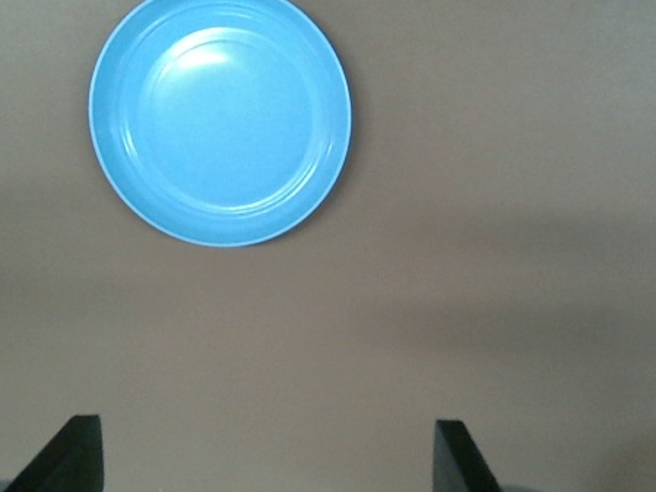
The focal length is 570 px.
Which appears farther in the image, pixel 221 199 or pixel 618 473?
pixel 618 473

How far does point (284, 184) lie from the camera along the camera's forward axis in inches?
17.70

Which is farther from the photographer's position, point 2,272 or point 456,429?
point 2,272

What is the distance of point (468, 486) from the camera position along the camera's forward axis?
0.118m

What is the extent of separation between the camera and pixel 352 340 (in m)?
0.491

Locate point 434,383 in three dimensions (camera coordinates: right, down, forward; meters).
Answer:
(0.093, 0.120, 0.501)

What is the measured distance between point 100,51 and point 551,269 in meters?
0.404

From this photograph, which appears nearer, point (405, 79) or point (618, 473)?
point (405, 79)

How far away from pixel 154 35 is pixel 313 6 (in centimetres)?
12.2

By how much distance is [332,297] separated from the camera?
481mm

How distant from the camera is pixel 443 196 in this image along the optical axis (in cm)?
45.8

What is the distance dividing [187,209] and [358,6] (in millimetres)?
206

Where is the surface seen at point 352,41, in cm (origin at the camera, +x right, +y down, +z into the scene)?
(1.9, -15.6, 42.8)

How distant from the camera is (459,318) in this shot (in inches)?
19.09

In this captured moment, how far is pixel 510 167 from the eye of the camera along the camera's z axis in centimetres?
45.1

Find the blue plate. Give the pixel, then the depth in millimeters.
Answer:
(221, 113), 437 millimeters

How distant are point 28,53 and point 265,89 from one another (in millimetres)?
190

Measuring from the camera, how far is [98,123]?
16.78 inches
